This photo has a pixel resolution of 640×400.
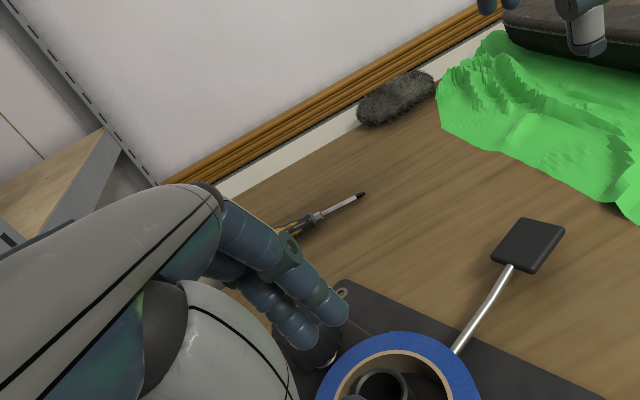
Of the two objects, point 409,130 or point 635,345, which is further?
point 409,130

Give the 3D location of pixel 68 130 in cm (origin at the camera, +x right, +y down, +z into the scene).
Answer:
(-44.9, -12.4, 72.3)

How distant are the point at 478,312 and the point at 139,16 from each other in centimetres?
68.5

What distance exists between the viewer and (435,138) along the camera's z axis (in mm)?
608

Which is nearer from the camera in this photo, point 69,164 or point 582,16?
point 582,16

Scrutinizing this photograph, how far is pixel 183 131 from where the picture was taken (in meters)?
0.78

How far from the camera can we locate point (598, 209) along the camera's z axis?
384 mm

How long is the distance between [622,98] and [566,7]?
1.289 ft

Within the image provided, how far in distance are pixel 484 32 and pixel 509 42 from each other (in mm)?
115

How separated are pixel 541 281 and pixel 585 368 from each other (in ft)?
0.27

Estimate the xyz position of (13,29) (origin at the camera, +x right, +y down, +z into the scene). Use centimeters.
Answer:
(-46.8, -26.0, 61.7)

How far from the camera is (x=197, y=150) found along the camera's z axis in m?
0.80

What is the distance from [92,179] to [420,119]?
0.50 metres

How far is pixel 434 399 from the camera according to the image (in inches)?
10.91

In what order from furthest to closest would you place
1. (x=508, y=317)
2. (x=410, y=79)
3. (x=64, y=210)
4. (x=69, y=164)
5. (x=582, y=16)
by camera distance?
(x=410, y=79), (x=69, y=164), (x=64, y=210), (x=508, y=317), (x=582, y=16)

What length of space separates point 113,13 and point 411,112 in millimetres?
526

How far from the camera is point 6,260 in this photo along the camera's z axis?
0.230 ft

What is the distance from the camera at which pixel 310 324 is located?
180 mm

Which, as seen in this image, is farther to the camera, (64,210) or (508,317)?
(64,210)

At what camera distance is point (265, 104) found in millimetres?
800

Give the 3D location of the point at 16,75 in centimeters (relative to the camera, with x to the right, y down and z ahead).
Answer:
(-50.0, -20.5, 66.6)

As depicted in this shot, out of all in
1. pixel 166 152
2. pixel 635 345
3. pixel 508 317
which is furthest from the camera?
pixel 166 152

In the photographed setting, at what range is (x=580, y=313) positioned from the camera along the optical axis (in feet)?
1.04
